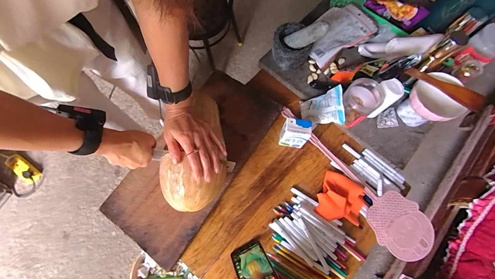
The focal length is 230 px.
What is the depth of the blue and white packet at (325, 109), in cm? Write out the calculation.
Endpoints: (300, 110), (343, 104)
True span ~ 11.9 cm
Span in the image = sqrt((343 - 300)**2 + (110 - 104)**2) = 43 px
Distance = focal length * true span / span in the image = 230 * 11.9 / 43 = 63.7 cm
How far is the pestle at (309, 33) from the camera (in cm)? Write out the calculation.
Endpoints: (285, 44), (328, 24)
True span ~ 12.4 cm
Span in the image = sqrt((328 - 285)**2 + (44 - 24)**2) = 47 px
Distance = focal length * true span / span in the image = 230 * 12.4 / 47 = 60.7 cm
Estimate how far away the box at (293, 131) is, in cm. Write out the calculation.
Endpoints: (280, 131), (310, 136)
True span ~ 8.3 cm
Span in the image = sqrt((310 - 280)**2 + (136 - 131)**2) = 30 px
Distance = focal length * true span / span in the image = 230 * 8.3 / 30 = 63.6 cm
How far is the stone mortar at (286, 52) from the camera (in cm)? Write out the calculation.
Endpoints: (292, 21), (292, 69)
True span ~ 13.9 cm
Span in the image = 69 - 21 = 48 px
Distance = focal length * true span / span in the image = 230 * 13.9 / 48 = 66.6 cm
